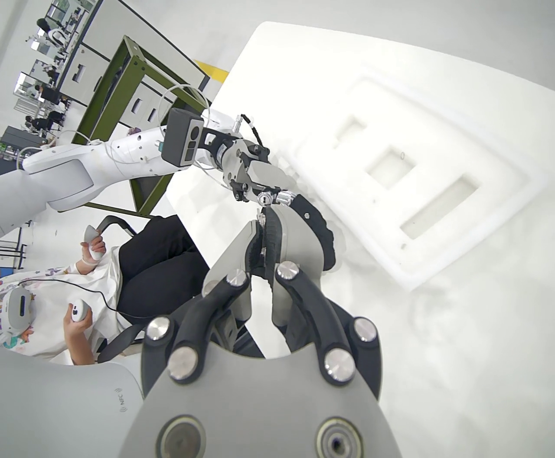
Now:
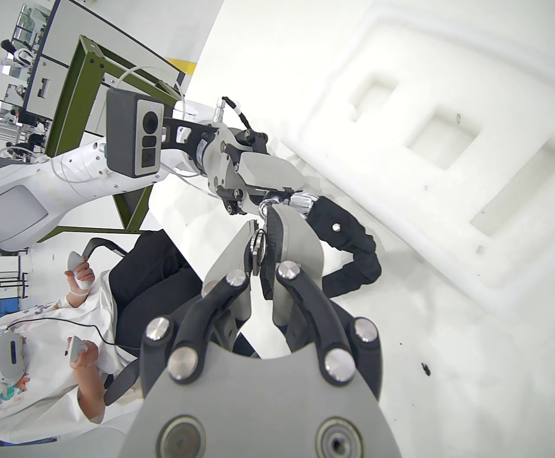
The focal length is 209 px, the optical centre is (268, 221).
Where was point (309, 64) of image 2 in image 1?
[311, 99]
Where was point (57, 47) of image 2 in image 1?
[97, 38]
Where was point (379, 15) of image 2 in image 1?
[363, 73]
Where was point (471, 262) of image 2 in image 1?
[397, 255]
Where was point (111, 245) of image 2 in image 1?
[124, 224]
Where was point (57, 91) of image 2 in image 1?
[91, 78]
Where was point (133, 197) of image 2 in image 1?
[148, 183]
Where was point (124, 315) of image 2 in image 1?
[128, 287]
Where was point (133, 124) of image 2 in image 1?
[185, 133]
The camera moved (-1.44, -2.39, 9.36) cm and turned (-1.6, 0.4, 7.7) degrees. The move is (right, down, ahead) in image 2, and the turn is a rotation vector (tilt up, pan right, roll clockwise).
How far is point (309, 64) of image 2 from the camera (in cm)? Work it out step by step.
Same point in image 1: (311, 99)
Lens distortion: too large to triangulate
Estimated depth ≈ 31.2 cm
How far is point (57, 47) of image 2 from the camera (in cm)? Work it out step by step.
Same point in image 1: (97, 38)
Lens distortion: too large to triangulate
Estimated depth ≈ 105.3 cm
